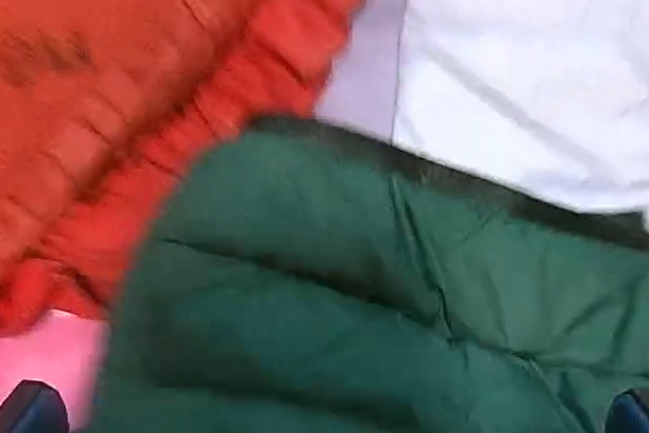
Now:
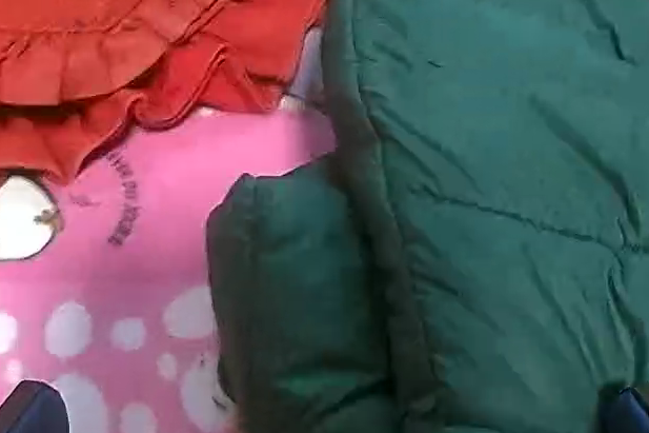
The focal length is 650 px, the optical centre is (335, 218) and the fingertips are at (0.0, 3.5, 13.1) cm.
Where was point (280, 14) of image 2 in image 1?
[124, 219]
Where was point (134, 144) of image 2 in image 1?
out of view
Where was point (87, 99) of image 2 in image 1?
out of view
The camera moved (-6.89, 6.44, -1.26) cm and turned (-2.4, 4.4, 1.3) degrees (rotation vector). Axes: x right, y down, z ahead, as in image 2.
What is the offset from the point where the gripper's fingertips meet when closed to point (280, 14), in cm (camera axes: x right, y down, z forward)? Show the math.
Match in image 1: (124, 219)
Lens distortion: small
Corrected for the turn = (124, 219) rotated by (2.4, -4.4, -1.3) degrees = (67, 197)
Parallax in x = 67 - 280 = -213 px
Pixels from centre = 67 - 335 = -268 px
Depth = (focal length * move right - pixels from centre * move ahead) / parallax = (650 * (-6.89) - (-268) * (-1.26)) / (-213) = (-4478.5 - 337.68) / (-213) = -4816.18 / (-213) = 22.6 cm
Right of the camera ≈ -2.0 cm
Down from the camera ≈ -7.3 cm
From the fingertips = (right, down, depth) - fingertips = (-2.0, -7.3, 22.6) - (0.0, 3.5, 13.1) = (-2.0, -10.8, 9.5) cm
Between the fingers? no
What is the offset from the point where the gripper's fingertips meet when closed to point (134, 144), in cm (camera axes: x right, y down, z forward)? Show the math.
Match in image 1: out of view, so can't triangulate
Estimated depth ≈ 20.1 cm
Right of the camera ≈ -6.5 cm
Down from the camera ≈ -2.4 cm
From the fingertips = (right, down, depth) - fingertips = (-6.5, -2.4, 20.1) - (0.0, 3.5, 13.1) = (-6.5, -5.9, 7.0) cm
Between the fingers? no
